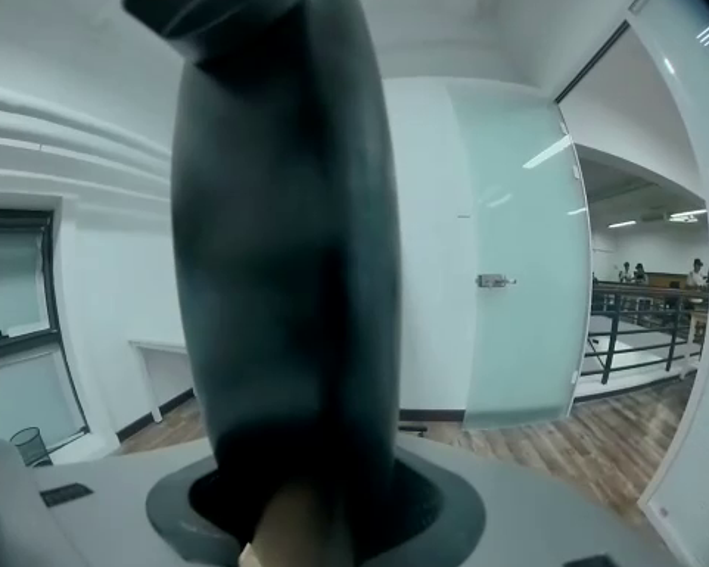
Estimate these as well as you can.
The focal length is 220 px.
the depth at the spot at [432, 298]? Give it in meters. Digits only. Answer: 1.396
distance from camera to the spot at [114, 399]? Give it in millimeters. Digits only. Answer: 886
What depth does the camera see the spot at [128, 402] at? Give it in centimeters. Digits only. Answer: 100.3
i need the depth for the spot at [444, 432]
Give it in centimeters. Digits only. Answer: 131.8
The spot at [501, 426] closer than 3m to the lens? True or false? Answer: True.
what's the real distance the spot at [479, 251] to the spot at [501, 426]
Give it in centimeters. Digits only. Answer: 123.1
